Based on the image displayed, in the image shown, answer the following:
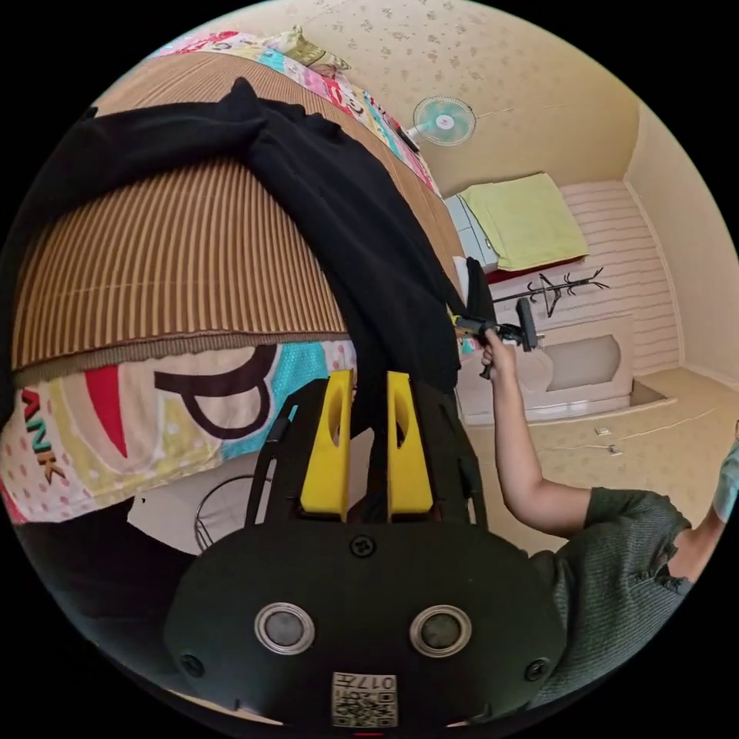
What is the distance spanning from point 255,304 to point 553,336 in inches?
118.70

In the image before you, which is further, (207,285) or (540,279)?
(540,279)

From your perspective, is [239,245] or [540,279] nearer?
[239,245]

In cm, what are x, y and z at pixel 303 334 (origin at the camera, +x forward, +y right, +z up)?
(25.4, -8.2, 5.3)

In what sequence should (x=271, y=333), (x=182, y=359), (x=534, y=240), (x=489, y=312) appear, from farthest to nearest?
(x=534, y=240), (x=489, y=312), (x=271, y=333), (x=182, y=359)

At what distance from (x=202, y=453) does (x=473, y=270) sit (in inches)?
48.60

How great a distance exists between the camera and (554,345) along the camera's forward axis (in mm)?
2089

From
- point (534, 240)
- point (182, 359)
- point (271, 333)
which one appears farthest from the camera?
point (534, 240)

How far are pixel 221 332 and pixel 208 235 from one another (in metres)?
0.117

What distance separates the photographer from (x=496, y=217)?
1.822 meters

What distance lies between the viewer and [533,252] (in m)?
1.755

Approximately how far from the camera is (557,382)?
7.131ft

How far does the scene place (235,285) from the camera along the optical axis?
194 mm

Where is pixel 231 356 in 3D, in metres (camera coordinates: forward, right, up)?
(0.185, -0.135, 0.021)

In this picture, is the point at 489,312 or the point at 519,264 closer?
the point at 489,312

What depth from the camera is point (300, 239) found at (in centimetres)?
26.7

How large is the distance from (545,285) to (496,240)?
2.652 feet

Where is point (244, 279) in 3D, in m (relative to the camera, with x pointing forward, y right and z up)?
(0.203, -0.140, 0.110)

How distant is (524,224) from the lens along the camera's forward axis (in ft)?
5.595

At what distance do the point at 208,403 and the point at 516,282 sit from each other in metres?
3.027

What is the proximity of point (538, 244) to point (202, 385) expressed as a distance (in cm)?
293.0

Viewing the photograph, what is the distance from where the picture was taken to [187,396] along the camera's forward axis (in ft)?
0.487

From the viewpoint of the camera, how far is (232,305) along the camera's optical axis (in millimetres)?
190
